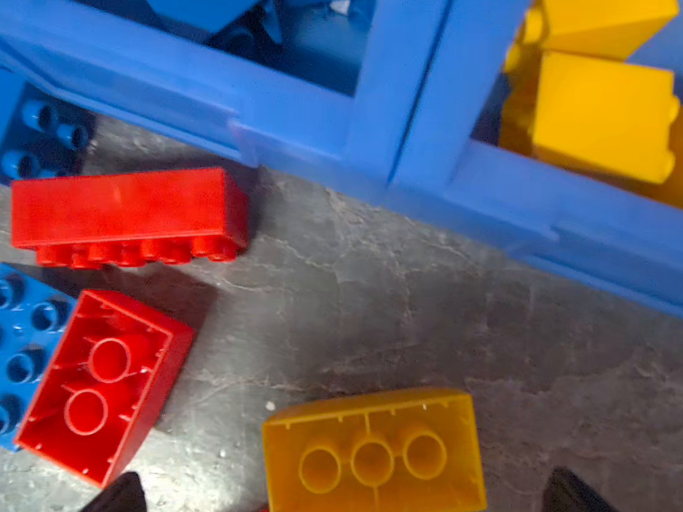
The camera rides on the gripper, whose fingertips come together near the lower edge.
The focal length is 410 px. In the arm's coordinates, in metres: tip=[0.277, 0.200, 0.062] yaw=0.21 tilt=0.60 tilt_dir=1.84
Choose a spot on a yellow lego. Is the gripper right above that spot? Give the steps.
Yellow lego: pixel (375, 459)
Spot straight below the gripper: (344, 459)
Offset right in the image ≈ 0.010 m
Offset up in the image ≈ 0.000 m
Image right, in the arm's axes = (cos(yaw), sin(yaw)) = (cos(0.21), sin(0.21)) = (0.978, 0.208)
Image up, in the arm's axes = (-sin(yaw), cos(yaw)) = (-0.208, 0.978)
Move = offset right × image right + offset up × image up = 0.010 × (0.978, 0.208) + 0.000 × (-0.208, 0.978) = (0.010, 0.002) m
Goal = tip + move = (0.277, 0.200) + (0.010, 0.002) = (0.287, 0.202) m
Length of the move = √(0.010² + 0.002²) = 0.010 m
Lined up (within 0.02 m)? 0.010 < 0.02, so yes
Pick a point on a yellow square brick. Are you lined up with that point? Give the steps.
Yellow square brick: pixel (596, 122)
Spot straight below the gripper: (344, 459)
Offset right in the image ≈ 0.072 m
Offset up in the image ≈ 0.092 m
Image right, in the arm's axes = (cos(yaw), sin(yaw)) = (cos(0.21), sin(0.21)) = (0.978, 0.208)
Image up, in the arm's axes = (-sin(yaw), cos(yaw)) = (-0.208, 0.978)
Move = offset right × image right + offset up × image up = 0.072 × (0.978, 0.208) + 0.092 × (-0.208, 0.978) = (0.051, 0.105) m
Goal = tip + move = (0.277, 0.200) + (0.051, 0.105) = (0.328, 0.305) m
Length of the move = √(0.051² + 0.105²) = 0.117 m
Lined up (within 0.02 m)? 0.117 ≥ 0.02, so no
